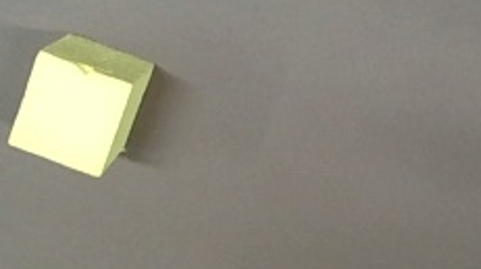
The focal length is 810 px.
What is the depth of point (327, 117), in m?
0.547
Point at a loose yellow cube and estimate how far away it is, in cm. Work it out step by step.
Location: (80, 107)
Edge pixels: (59, 163), (101, 45)
Size in pixels = √((101 − 59)² + (163 − 45)²) = 125 px
True size ≈ 7.7 cm
Depth = focal length × true size / size in pixels = 810 × 7.7 / 125 = 49.9 cm
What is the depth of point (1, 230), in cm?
55.4
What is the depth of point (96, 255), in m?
0.559
